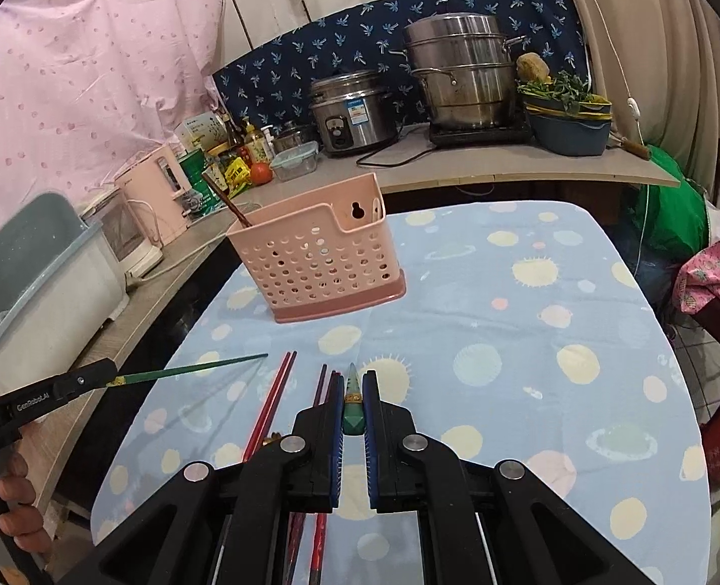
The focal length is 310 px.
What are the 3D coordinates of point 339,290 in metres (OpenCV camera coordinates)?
(-0.025, -0.003, 0.383)

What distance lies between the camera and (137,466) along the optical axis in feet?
0.907

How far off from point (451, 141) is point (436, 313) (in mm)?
568

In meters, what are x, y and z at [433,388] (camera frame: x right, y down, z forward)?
(0.067, 0.088, 0.271)

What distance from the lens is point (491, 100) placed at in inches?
24.25

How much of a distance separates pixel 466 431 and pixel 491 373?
6.2cm

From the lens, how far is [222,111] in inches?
43.92

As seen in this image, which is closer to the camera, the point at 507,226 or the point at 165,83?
the point at 507,226

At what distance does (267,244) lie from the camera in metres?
0.344

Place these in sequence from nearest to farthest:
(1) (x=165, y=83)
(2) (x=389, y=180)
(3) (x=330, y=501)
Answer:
(3) (x=330, y=501), (2) (x=389, y=180), (1) (x=165, y=83)

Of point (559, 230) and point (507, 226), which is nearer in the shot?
point (559, 230)

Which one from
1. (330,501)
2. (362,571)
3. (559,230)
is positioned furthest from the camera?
(559,230)

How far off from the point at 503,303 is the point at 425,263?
134 mm

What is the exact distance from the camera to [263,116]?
113.4cm

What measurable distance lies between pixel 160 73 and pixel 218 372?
1.113 meters

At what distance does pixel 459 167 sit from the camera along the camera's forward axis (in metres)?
0.604

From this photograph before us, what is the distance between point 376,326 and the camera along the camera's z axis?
35.7cm

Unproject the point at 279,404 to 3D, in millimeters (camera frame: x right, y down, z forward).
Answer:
(-85, 118, 309)

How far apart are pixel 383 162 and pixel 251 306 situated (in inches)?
20.21

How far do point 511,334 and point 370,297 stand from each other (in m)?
0.175

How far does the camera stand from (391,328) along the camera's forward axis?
0.348 m

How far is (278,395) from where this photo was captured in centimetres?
31.8

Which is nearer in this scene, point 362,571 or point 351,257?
point 362,571
